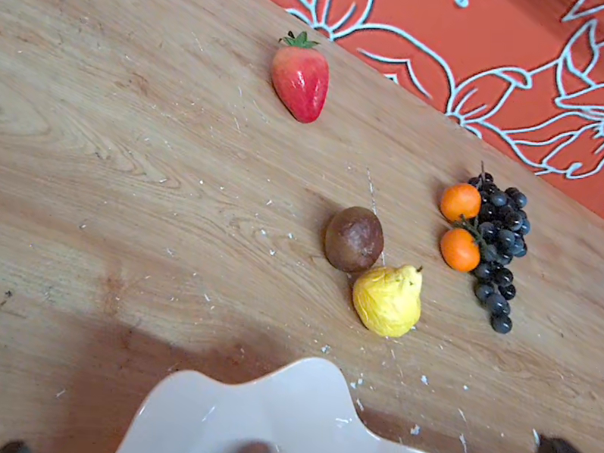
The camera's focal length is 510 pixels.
In this shot, the vertical image direction of the strawberry at column 301, row 85 with respect to the small yellow fruit at column 388, row 301 is up.
Looking at the image, the small brown fruit at column 352, row 238 is positioned relative to the strawberry at column 301, row 85 in this vertical direction: down.
